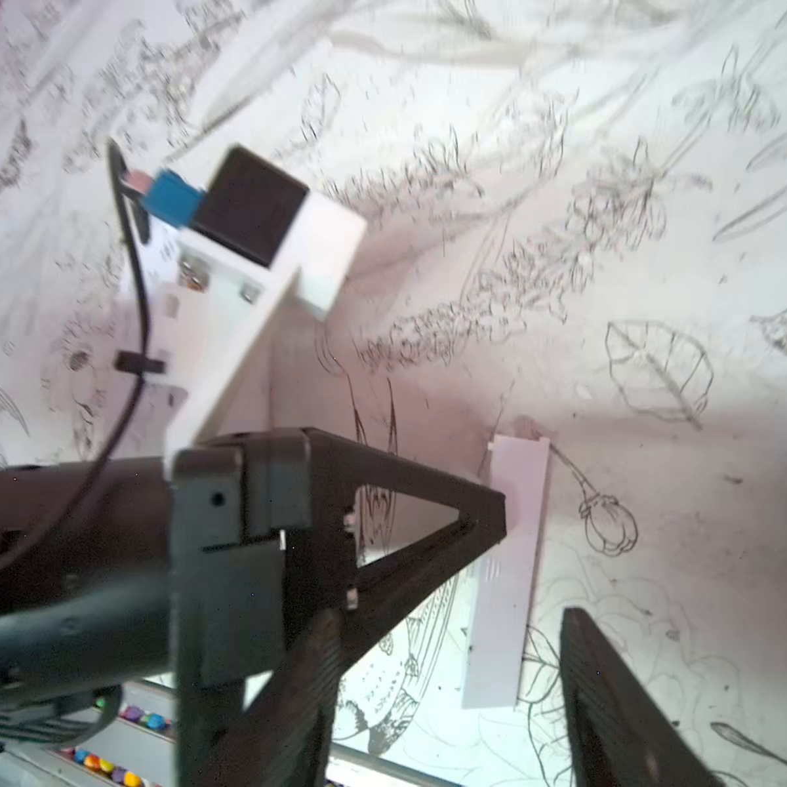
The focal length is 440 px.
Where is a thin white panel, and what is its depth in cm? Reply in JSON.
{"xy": [504, 578], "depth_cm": 18.4}
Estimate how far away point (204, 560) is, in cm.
9.2
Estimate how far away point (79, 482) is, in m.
0.114
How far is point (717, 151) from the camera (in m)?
0.179
